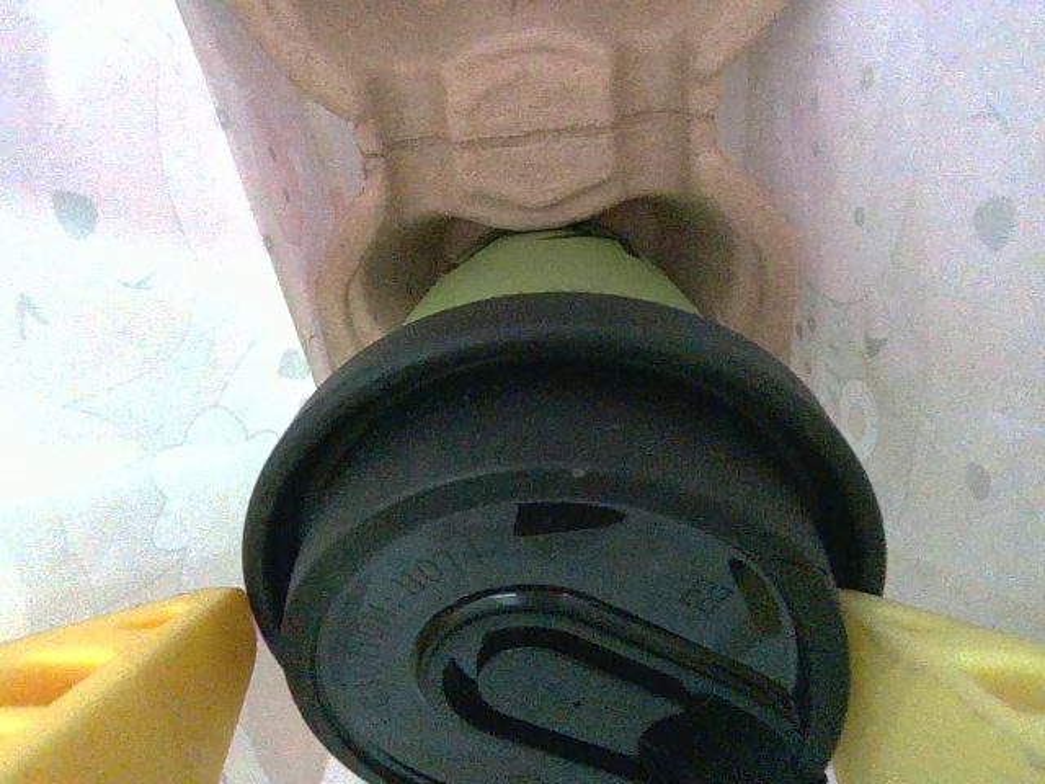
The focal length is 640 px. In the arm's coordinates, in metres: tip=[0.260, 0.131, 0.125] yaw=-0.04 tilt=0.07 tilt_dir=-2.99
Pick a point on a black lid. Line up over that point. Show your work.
Black lid: at (564, 557)
Where the gripper would land: (528, 621)
Error right in the picture ≈ 0.005 m
Error up in the picture ≈ 0.020 m
Picture right, in the arm's axes = (cos(yaw), sin(yaw)) = (cos(-0.04), sin(-0.04)) = (0.999, -0.040)
Picture up, in the arm's axes = (-sin(yaw), cos(yaw)) = (0.040, 0.999)
Move = error right · picture right + error up · picture up = 0.005 · (0.999, -0.040) + 0.020 · (0.040, 0.999) = (0.006, 0.020) m
Target = tip + move = (0.260, 0.131) + (0.006, 0.020) = (0.266, 0.151) m
Length of the move = √(0.006² + 0.020²) = 0.021 m
Lined up before the move (within 0.02 m)? 0.021 ≥ 0.02, so no
